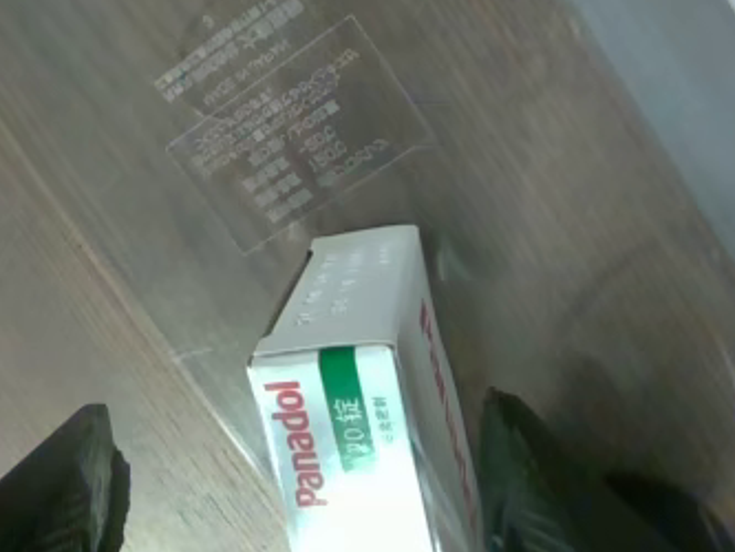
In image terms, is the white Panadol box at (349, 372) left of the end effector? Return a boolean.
False
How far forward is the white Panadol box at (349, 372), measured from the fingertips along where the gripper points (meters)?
0.009 m.
